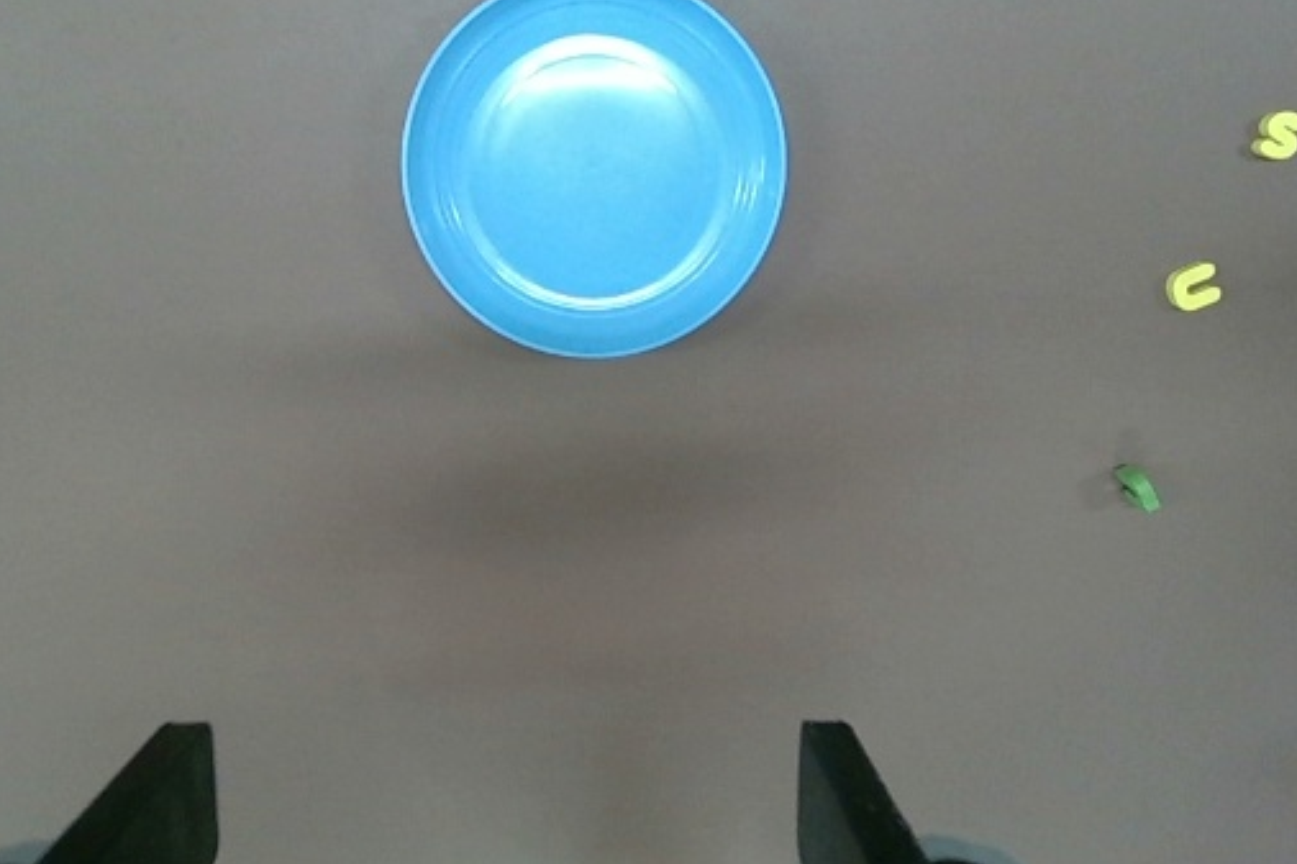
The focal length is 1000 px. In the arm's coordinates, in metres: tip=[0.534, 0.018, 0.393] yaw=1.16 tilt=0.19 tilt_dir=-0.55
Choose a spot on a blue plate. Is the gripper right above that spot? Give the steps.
Blue plate: pixel (595, 137)
Spot straight below the gripper: (571, 286)
Error right in the image ≈ 0.014 m
Error up in the image ≈ 0.078 m
Image right, in the arm's axes = (cos(yaw), sin(yaw)) = (cos(1.16), sin(1.16)) = (0.399, 0.917)
Image up, in the arm's axes = (-sin(yaw), cos(yaw)) = (-0.917, 0.399)
Move = error right × image right + error up × image up = 0.014 × (0.399, 0.917) + 0.078 × (-0.917, 0.399) = (-0.066, 0.044) m
Target = tip + move = (0.534, 0.018) + (-0.066, 0.044) = (0.468, 0.062) m
Length of the move = √((-0.066)² + 0.044²) = 0.079 m
Lined up (within 0.02 m)? 0.079 ≥ 0.02, so no
